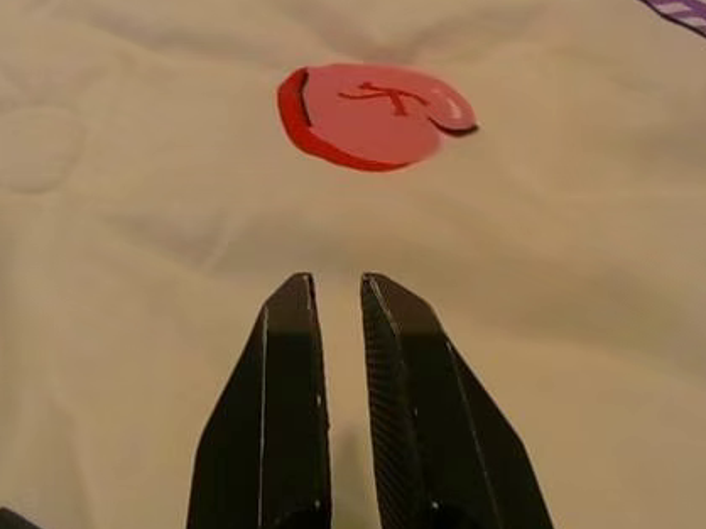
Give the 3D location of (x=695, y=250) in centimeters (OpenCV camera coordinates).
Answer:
(10.5, -0.5, 22.5)

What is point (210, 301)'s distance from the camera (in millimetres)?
173

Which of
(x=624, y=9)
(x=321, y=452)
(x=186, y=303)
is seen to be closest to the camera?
(x=321, y=452)

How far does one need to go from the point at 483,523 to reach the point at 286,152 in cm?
15.6

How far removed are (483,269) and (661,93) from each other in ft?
0.391

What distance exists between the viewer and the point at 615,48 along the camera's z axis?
0.892 feet

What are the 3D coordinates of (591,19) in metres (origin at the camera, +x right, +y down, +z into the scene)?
(0.095, -0.098, 0.278)

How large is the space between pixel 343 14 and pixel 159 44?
2.79 inches

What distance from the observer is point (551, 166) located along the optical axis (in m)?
0.231

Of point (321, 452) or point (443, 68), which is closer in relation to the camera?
point (321, 452)

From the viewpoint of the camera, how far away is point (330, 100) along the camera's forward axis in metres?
0.227

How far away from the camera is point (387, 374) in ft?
0.300

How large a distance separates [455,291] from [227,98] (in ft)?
0.309

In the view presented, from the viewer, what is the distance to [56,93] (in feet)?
0.656

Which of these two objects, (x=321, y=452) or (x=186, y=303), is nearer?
(x=321, y=452)

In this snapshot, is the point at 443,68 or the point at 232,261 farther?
the point at 443,68

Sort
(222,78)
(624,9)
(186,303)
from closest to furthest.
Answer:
(186,303) < (222,78) < (624,9)

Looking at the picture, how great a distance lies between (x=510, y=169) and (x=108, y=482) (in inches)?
5.98

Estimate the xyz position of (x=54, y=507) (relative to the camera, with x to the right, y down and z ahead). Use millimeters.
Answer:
(-60, 49, 136)

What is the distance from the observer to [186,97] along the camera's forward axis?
0.213 m

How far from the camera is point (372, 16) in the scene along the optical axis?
10.05 inches

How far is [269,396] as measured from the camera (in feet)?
0.258
